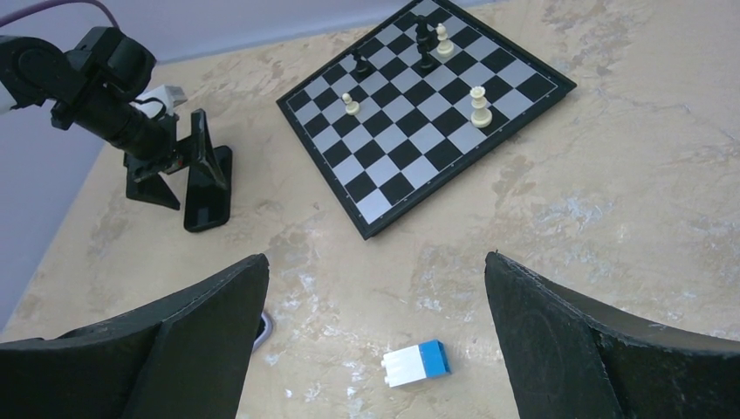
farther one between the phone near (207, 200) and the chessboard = the phone
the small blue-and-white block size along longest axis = 0.060 m
